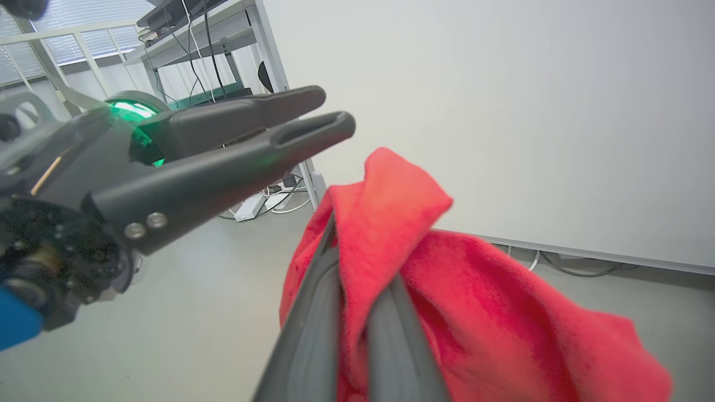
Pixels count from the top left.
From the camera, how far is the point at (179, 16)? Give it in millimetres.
roughly 1074 mm
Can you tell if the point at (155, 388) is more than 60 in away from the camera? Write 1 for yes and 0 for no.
0
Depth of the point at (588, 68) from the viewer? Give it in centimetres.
roughly 42.4 cm
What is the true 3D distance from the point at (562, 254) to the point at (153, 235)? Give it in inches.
roughly 33.0 in
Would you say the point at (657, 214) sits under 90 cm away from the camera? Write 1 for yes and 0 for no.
1
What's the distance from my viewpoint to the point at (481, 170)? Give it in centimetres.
roughly 60.5 cm
